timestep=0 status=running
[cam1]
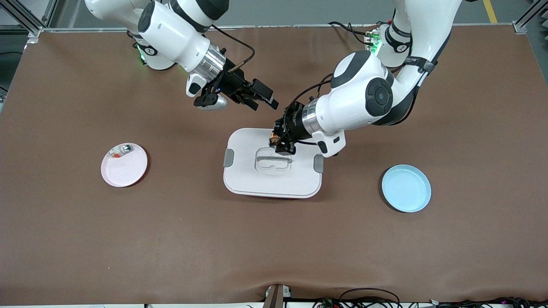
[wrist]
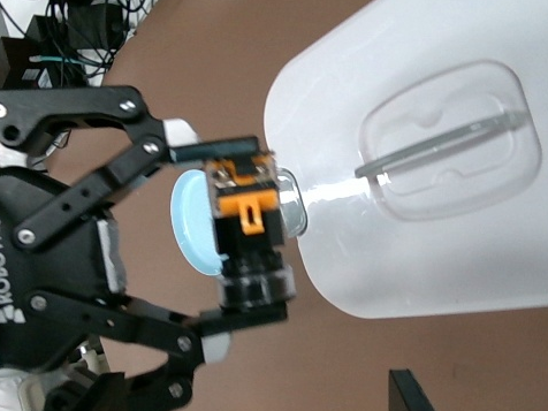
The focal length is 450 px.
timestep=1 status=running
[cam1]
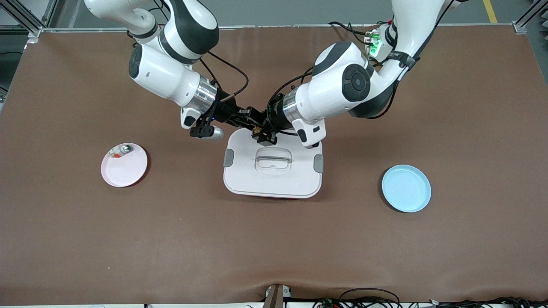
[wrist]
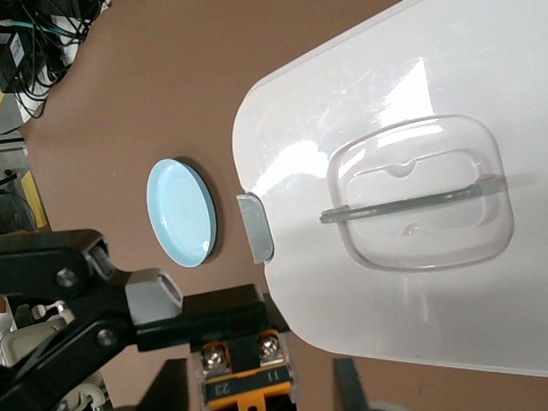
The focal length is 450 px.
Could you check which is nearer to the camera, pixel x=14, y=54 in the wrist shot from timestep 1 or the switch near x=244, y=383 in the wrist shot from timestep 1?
switch near x=244, y=383 in the wrist shot from timestep 1

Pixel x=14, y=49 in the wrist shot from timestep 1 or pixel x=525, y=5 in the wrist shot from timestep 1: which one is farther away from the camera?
pixel x=14, y=49 in the wrist shot from timestep 1

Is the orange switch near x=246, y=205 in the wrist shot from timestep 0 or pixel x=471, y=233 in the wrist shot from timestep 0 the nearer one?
orange switch near x=246, y=205 in the wrist shot from timestep 0

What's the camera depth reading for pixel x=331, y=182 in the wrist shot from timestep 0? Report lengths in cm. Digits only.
38.9

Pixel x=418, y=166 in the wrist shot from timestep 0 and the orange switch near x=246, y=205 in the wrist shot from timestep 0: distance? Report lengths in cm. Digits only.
18.6

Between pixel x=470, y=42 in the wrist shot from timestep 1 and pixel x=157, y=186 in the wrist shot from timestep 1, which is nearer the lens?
pixel x=470, y=42 in the wrist shot from timestep 1

